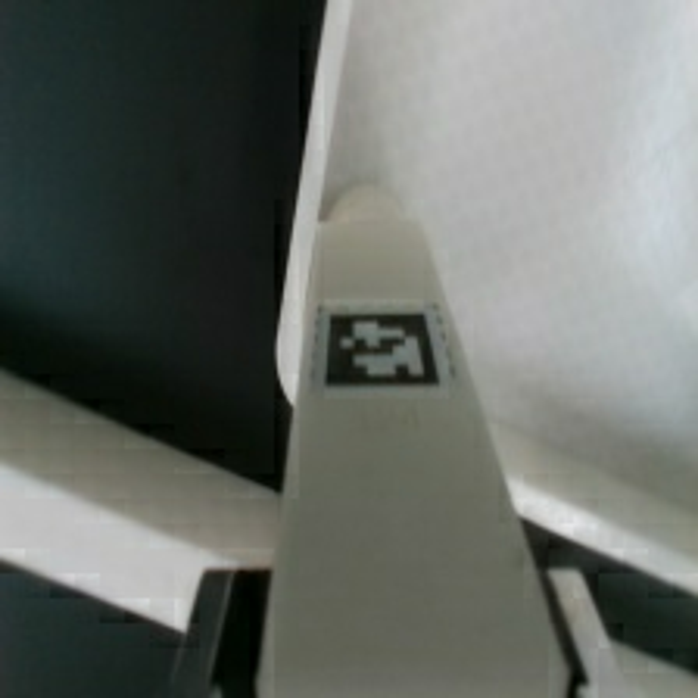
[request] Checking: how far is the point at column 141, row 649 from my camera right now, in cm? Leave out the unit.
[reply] 20.6
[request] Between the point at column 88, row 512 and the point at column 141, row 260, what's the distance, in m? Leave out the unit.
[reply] 0.050
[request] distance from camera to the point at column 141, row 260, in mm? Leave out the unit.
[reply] 173
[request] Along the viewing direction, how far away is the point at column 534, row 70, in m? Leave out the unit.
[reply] 0.163
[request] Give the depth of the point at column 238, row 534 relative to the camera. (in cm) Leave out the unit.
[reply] 17.2
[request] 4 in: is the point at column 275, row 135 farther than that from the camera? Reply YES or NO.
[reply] YES
